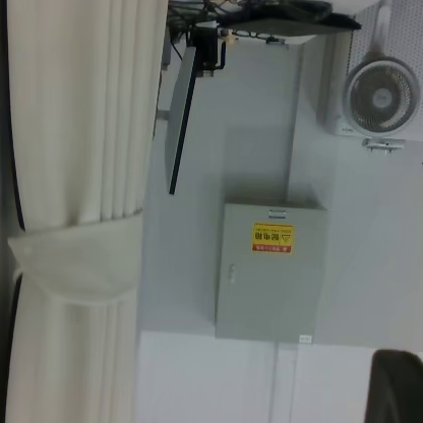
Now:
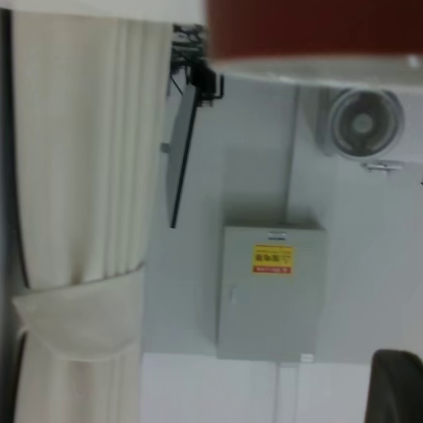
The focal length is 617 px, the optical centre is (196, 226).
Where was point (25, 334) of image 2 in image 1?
[21, 276]
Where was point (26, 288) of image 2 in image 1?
[22, 230]
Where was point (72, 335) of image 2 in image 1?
[68, 277]
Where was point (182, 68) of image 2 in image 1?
[182, 35]
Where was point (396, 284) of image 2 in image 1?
[395, 264]
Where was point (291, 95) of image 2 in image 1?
[293, 72]
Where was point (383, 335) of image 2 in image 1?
[382, 315]
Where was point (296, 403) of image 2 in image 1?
[294, 383]
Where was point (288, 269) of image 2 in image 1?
[288, 249]
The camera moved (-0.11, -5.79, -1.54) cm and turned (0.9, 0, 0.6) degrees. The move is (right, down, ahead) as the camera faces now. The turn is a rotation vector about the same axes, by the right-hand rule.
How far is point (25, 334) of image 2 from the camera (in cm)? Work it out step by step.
In image 1: (21, 276)
Lens distortion: small
Without the rotation = (21, 276) rotated by (-0.9, 0, -0.6) degrees = (21, 288)
Shift in y = 288 - 334 = -46 px
Pixels from centre = 288 - 226 = 62 px
Depth = (focal length * move down - pixels from centre * move ahead) / shift = (617 * (-5.79) - 62 * (-1.54)) / (-46) = (-3572.43 - (-95.48)) / (-46) = -3476.95 / (-46) = 75.6 cm
